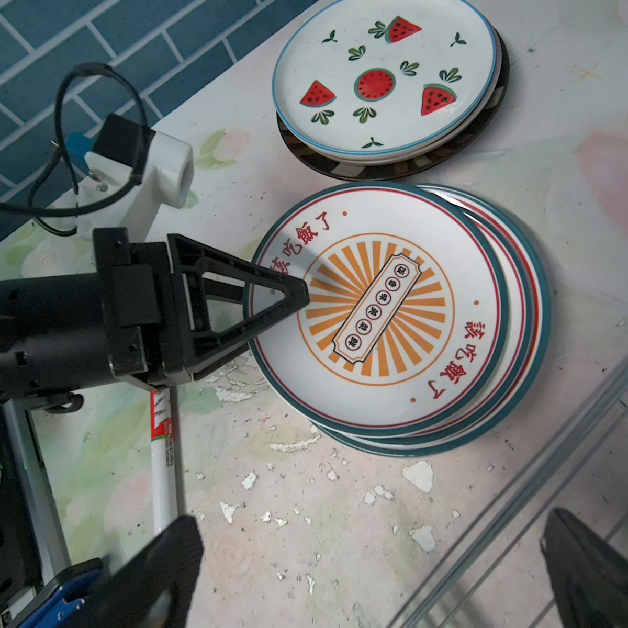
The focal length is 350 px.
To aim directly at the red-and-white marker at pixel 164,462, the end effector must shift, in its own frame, down.
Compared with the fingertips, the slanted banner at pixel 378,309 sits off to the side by 1.2cm to the right.
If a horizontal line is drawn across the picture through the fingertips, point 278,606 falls below it.
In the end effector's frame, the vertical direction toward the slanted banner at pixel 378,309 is down.
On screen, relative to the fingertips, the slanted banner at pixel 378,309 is higher.
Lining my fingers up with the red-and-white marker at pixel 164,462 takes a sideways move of 15.3cm to the left.
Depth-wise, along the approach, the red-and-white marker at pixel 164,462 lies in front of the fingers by 13.8cm.
